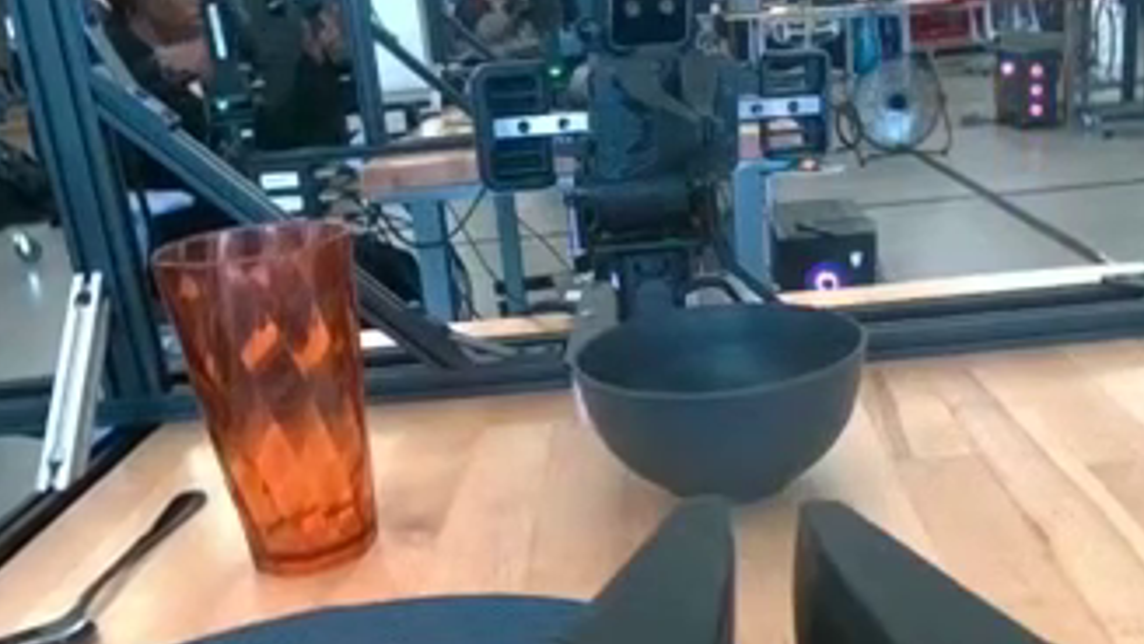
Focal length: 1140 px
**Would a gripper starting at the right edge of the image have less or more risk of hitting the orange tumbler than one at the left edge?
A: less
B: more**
A

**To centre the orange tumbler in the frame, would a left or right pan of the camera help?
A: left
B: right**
A

